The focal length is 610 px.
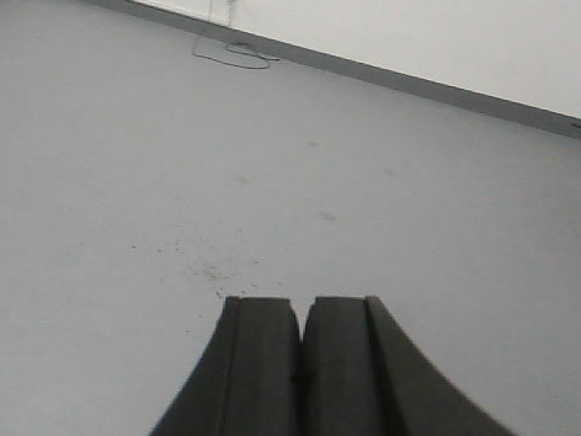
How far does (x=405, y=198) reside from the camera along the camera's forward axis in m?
2.132

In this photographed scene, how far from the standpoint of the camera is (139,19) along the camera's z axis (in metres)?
3.951

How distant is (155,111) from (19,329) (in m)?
1.394

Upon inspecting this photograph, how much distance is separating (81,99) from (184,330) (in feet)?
5.134

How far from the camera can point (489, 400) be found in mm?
1346

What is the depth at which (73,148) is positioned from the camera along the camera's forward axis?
219.7 cm

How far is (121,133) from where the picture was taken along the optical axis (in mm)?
2355

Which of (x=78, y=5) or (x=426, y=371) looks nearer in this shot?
(x=426, y=371)

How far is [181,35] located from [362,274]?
2540 mm

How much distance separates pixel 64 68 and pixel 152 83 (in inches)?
17.71

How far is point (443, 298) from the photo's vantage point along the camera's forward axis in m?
1.652

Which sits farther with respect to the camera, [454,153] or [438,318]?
[454,153]

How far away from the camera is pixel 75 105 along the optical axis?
2.554m

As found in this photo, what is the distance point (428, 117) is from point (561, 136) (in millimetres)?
626

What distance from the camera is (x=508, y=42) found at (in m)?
2.842

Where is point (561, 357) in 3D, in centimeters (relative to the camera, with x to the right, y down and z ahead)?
(65.8, 33.8, 149.8)

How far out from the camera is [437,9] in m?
2.950

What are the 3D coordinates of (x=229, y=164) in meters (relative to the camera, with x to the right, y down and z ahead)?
(-0.225, -0.198, 2.222)

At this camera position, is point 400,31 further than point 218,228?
Yes

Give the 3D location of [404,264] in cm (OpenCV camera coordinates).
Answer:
(33.1, 13.4, 177.7)

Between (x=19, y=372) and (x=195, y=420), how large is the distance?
1326 mm

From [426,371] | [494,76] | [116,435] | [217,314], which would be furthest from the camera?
[494,76]

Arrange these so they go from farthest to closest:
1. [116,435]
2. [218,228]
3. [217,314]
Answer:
[218,228] → [217,314] → [116,435]
